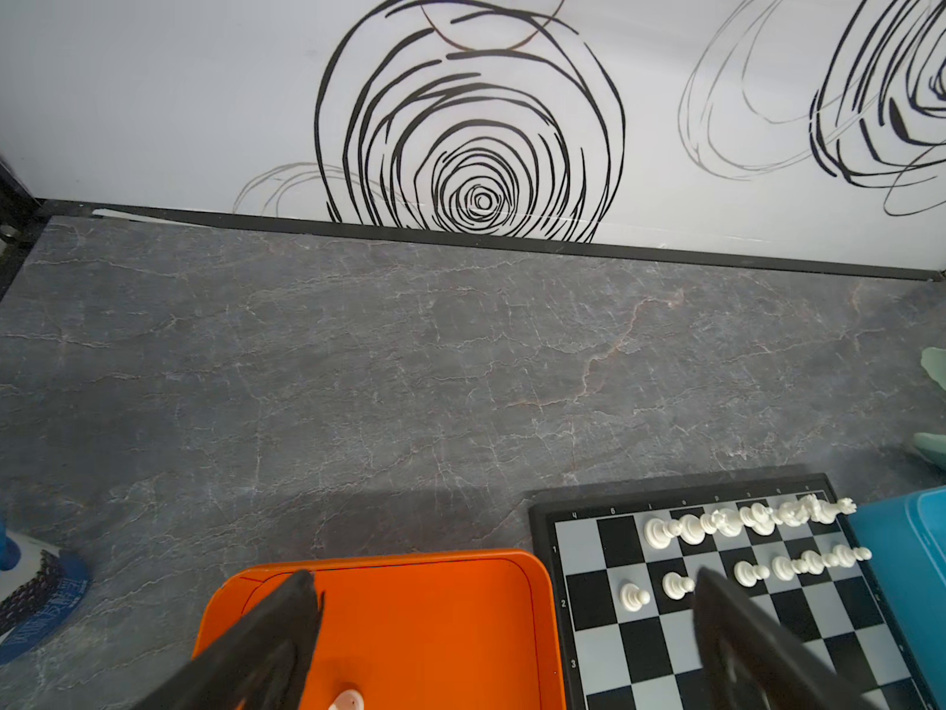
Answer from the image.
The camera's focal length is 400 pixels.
Tell me how much farther the gripper must advance to line up with the white chessman @ column 635, row 597. (Unit: cm) Reply in plain English.

The remaining forward travel before the fingers are even with the white chessman @ column 635, row 597 is 11.1 centimetres.

How far left/right, up/down and in/out from the fingertips is the orange tray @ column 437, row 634? (Unit: cm) Reply in plain English.

For the tool tip to get to the orange tray, move it 4.3 centimetres left, 17.4 centimetres down and 9.4 centimetres forward.

You're looking through the wrist camera. How would you move to aim straight at the white chessman @ column 635, row 597? (Unit: cm) Reply in plain English.

To point right at the white chessman @ column 635, row 597, I need to shift 8.9 centimetres right and 16.7 centimetres down.

Does the end effector need a leftward or rightward shift to align with the pawn @ column 678, row 585? Reply in plain English.

To center on the pawn @ column 678, row 585, the arm must translate right.

Along the gripper's pointing direction, how far is the fingertip plane from the pawn @ column 678, row 585? (Unit: cm) Reply in plain English.

To be level with the pawn @ column 678, row 585, the gripper must still advance 12.0 centimetres.

